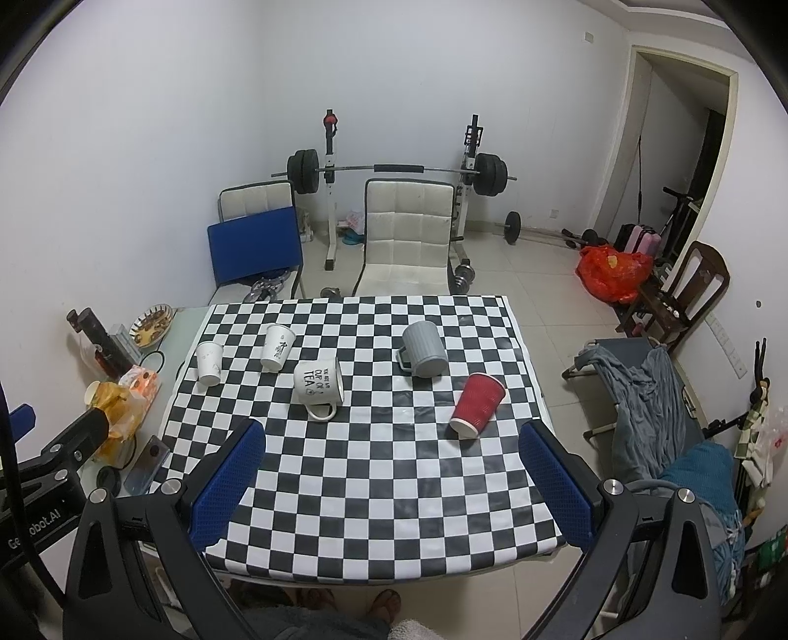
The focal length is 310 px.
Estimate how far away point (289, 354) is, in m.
0.687
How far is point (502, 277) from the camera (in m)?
2.135
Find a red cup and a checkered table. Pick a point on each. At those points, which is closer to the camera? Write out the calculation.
Red cup: at (476, 404), depth ≈ 55.2 cm
Checkered table: at (375, 497), depth ≈ 49.2 cm
Compare the depths: 49.2 < 55.2
Closer: checkered table
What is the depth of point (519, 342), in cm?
74.8
